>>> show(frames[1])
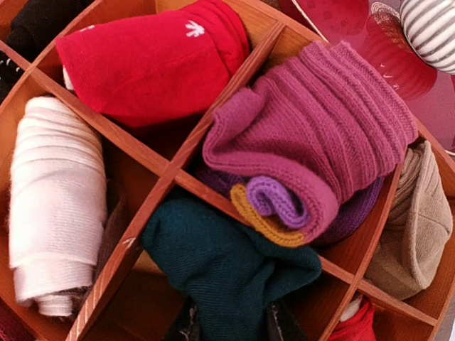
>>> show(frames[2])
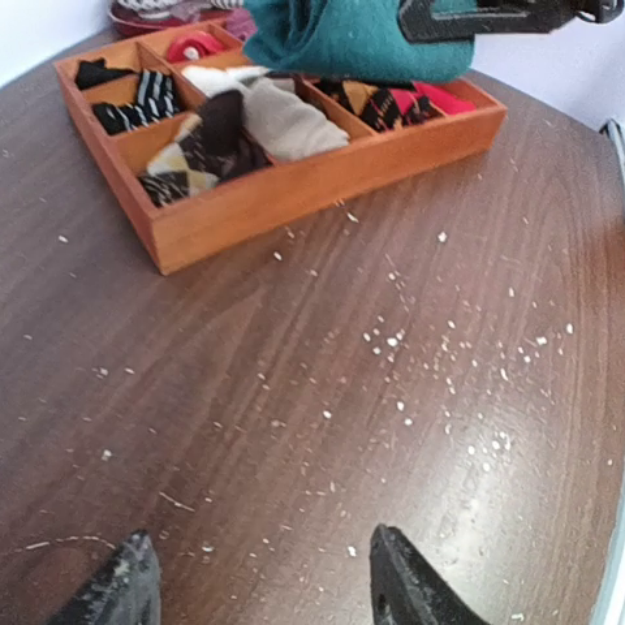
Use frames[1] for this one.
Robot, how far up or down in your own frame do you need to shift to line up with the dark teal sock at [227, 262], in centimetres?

up: 2.9

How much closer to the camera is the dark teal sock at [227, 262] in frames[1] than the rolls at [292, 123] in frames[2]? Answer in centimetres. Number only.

19.3

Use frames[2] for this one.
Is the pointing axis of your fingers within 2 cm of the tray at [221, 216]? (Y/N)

N

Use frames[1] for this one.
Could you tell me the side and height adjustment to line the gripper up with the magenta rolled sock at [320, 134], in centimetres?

right: 2.9 and up: 6.6

